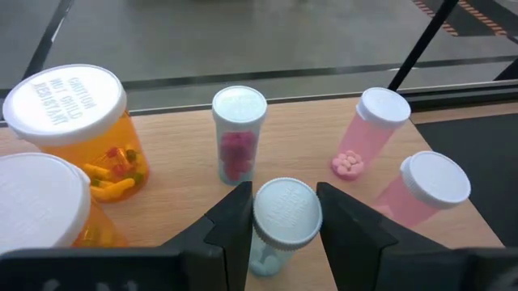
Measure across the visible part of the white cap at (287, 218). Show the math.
True size: about 2.7 cm
Opposite edges: (287, 178), (287, 250)
Size in the image = 250 - 178 = 72 px
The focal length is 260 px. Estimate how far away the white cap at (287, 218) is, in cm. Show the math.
Distance = focal length * true size / size in the image = 260 * 2.7 / 72 = 9.8 cm
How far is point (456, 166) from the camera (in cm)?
11.7
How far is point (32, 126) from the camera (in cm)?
10.1
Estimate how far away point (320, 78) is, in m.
1.67
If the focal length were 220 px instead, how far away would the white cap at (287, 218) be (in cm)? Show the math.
Distance = focal length * true size / size in the image = 220 * 2.7 / 72 = 8.2 cm
